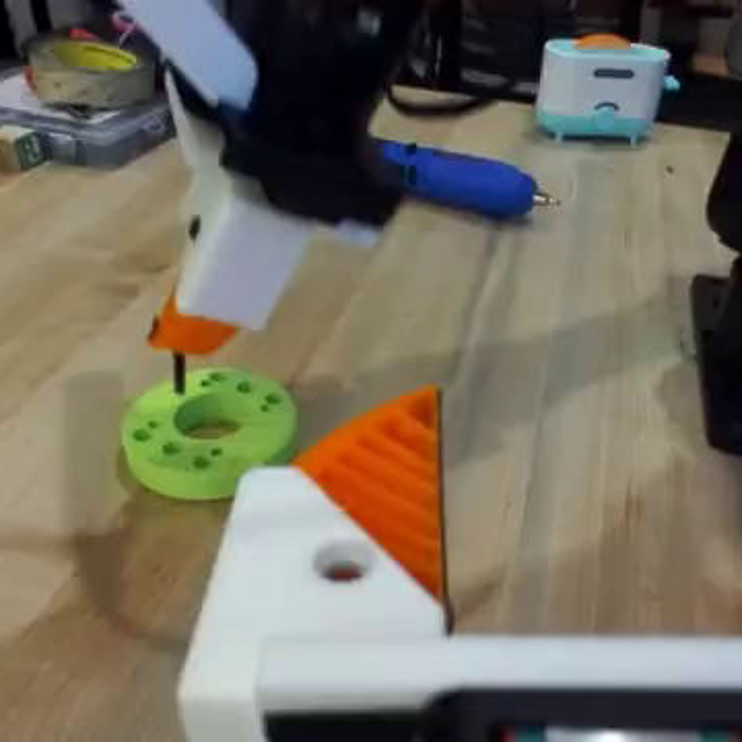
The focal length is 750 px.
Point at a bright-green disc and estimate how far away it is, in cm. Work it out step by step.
Pixel: (213, 431)
Opposite edges: (122, 434), (293, 434)
Apparent size = 293 - 122 = 171 px
Real size ~ 8.4 cm
Depth = focal length * real size / apparent size = 750 * 8.4 / 171 = 36.8 cm
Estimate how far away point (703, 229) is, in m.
0.67
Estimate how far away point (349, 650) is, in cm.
10.5
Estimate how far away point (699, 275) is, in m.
0.58
